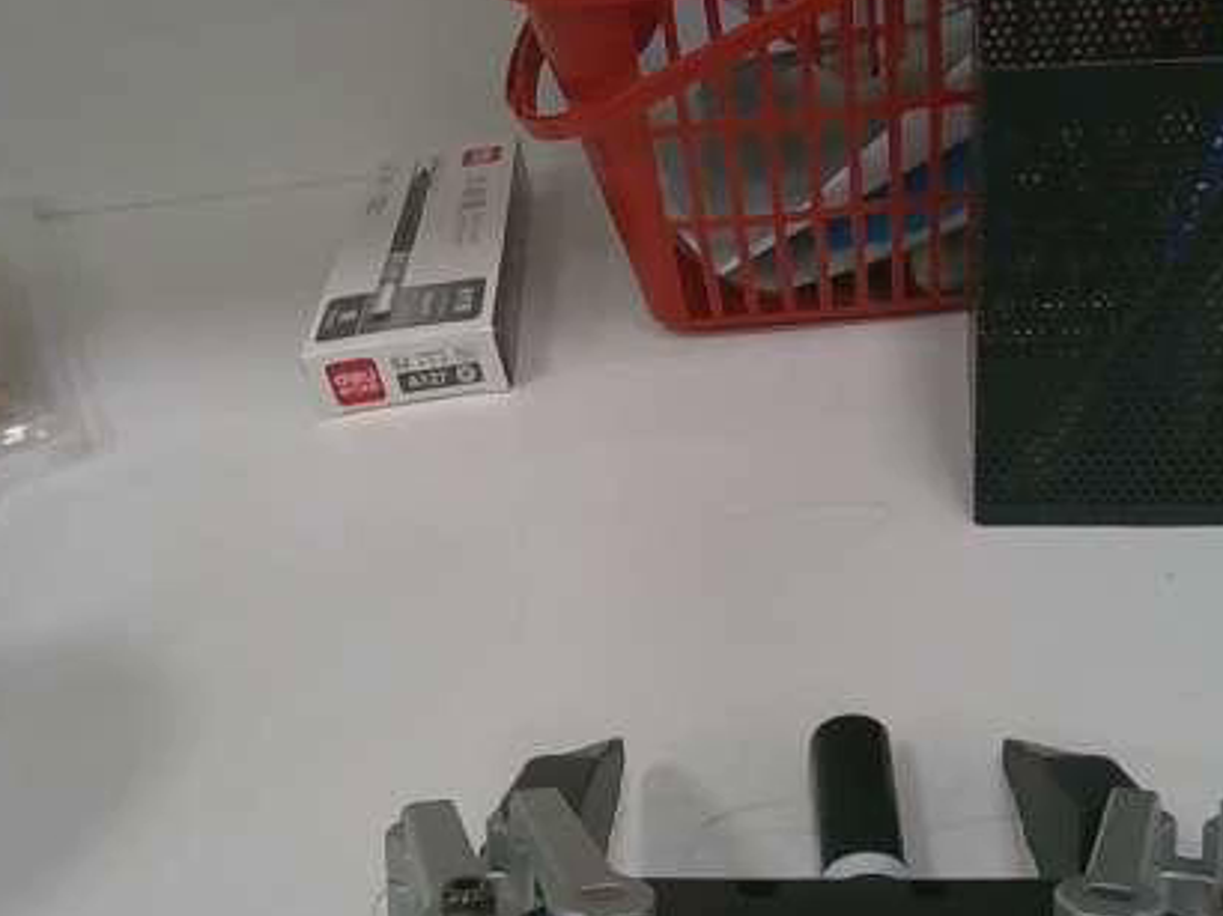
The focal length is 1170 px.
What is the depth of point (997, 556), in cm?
27.4
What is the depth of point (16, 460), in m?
0.343
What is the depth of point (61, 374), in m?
0.383
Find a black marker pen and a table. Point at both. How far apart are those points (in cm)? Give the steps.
Black marker pen: pixel (851, 789), depth ~ 21.0 cm
Table: pixel (266, 684), depth ~ 26.8 cm
Difference in the image plane ~ 13.0 cm
Depth difference = 26.8 - 21.0 = 5.8 cm
Distance = sqrt(difference in the image plane**2 + depth difference**2) = sqrt(13.0**2 + 5.8**2) = 14.2 cm
